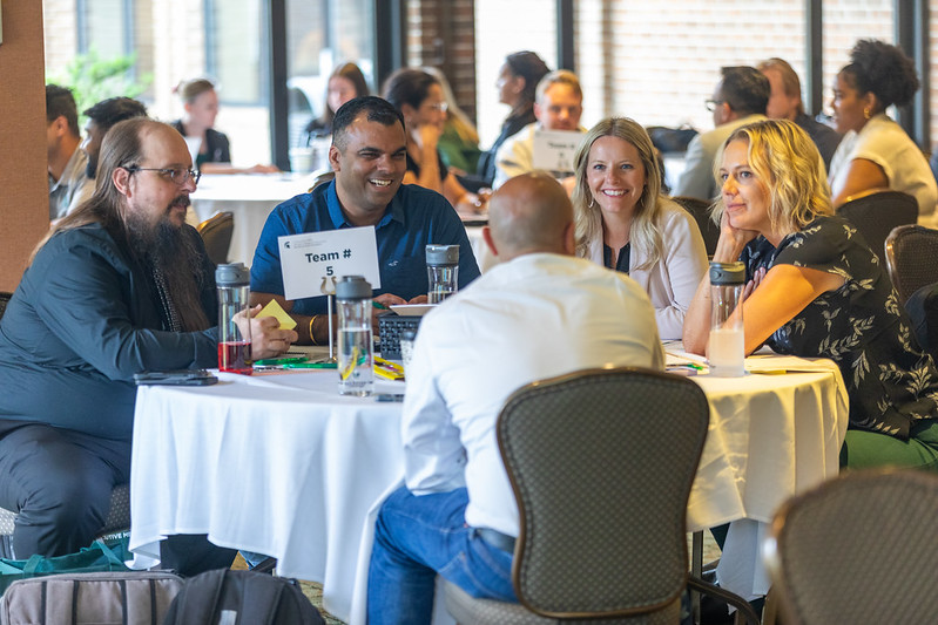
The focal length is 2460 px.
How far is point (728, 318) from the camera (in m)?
5.51
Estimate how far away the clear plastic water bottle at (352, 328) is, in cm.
526.8
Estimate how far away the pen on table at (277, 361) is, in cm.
601.1
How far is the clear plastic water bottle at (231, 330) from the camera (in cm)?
576.2
